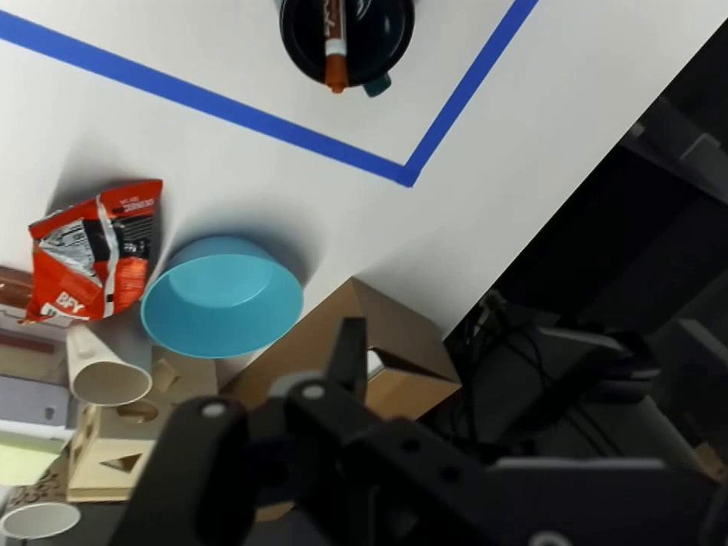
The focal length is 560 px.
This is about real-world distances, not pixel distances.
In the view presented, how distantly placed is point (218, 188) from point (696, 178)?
3.484ft

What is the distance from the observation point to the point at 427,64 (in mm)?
572

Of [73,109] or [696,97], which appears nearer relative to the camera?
[73,109]

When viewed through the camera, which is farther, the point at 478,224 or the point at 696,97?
the point at 696,97

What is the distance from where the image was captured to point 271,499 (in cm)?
11.8

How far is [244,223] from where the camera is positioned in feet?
2.19

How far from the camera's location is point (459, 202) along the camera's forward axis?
724 millimetres

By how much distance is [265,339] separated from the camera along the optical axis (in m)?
0.73

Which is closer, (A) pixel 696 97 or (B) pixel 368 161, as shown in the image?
(B) pixel 368 161

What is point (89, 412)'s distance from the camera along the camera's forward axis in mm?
708

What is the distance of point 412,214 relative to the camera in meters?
0.72

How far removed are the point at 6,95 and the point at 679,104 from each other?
1658 millimetres

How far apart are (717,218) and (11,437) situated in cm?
134.4

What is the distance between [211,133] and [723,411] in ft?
1.77

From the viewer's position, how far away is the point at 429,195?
2.309 ft

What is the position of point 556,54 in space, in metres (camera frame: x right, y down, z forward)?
(0.211, -0.239, 0.594)

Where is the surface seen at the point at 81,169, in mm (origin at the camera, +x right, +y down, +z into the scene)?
(-275, -101, 570)

